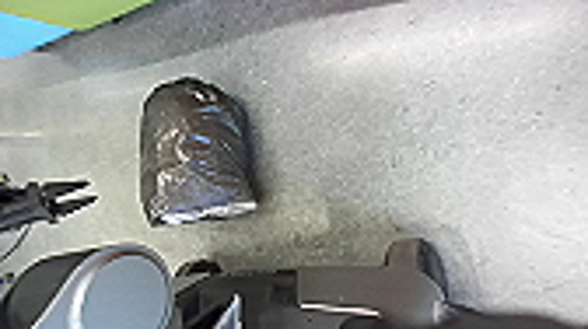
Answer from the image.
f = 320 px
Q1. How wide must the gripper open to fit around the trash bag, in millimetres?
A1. 222

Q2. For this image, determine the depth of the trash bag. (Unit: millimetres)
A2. 645

